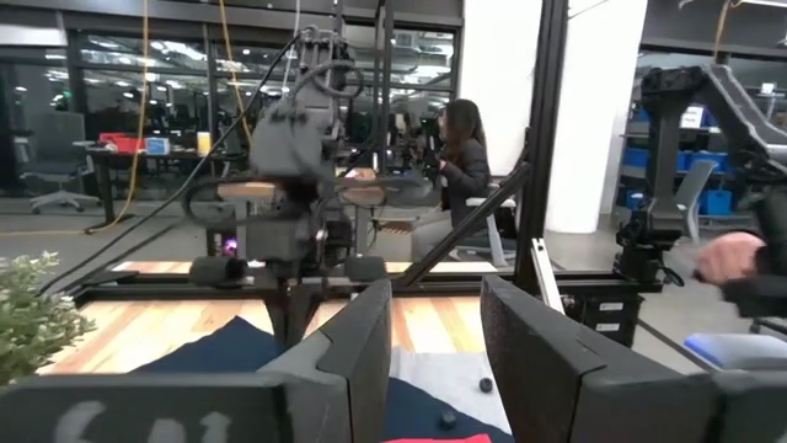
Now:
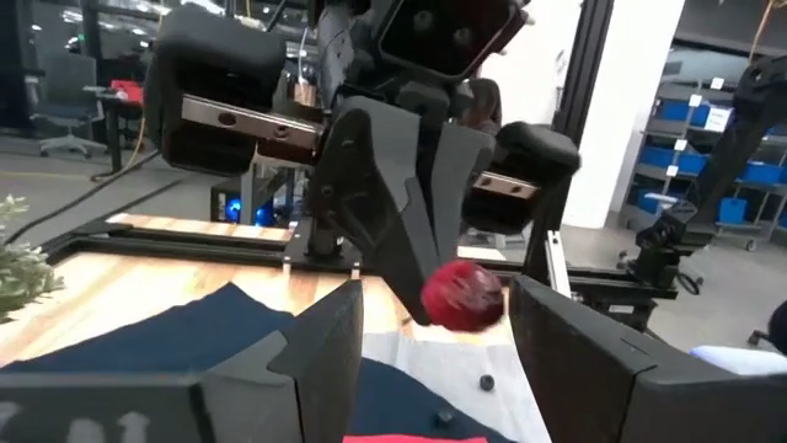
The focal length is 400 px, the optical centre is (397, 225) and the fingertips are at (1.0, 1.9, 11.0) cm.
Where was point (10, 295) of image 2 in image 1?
[53, 339]
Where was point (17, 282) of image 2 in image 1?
[57, 326]
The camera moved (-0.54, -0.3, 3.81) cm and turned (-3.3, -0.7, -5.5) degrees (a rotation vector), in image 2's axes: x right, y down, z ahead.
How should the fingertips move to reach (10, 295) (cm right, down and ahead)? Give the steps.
Same point in image 1: (53, 339)
Lens distortion: small
With the camera's turn undone = (53, 339) rotated by (3.3, 0.7, 5.5) degrees = (57, 281)
Shift in x = 57 - 10 = 47 px
Pixels from centre = 57 - 397 = -340 px
Depth = (focal length × move right - pixels from centre × move ahead) / shift = (400 × (-0.54) - (-340) × 3.81) / 47 = (-216 - (-1295.4)) / 47 = 1079.4 / 47 = 23.0 cm
Right of the camera ≈ -22.6 cm
Down from the camera ≈ 4.1 cm
Offset = (right, down, depth) - fingertips = (-22.6, 4.1, 23.0) - (1.0, 1.9, 11.0) = (-23.6, 2.2, 12.0) cm
Is that point where the fingertips would close? no
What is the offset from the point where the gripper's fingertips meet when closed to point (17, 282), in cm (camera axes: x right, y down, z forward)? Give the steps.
Same point in image 1: (57, 326)
Lens distortion: small
With the camera's turn undone = (57, 326) rotated by (3.3, 0.7, 5.5) degrees = (62, 269)
Shift in x = 62 - 17 = 45 px
Pixels from centre = 62 - 397 = -335 px
Depth = (focal length × move right - pixels from centre × move ahead) / shift = (400 × (-0.54) - (-335) × 3.81) / 45 = (-216 - (-1276.35)) / 45 = 1060.35 / 45 = 23.6 cm
Right of the camera ≈ -22.8 cm
Down from the camera ≈ 3.4 cm
Offset = (right, down, depth) - fingertips = (-22.8, 3.4, 23.6) - (1.0, 1.9, 11.0) = (-23.8, 1.5, 12.6) cm
Is that point where the fingertips would close? no
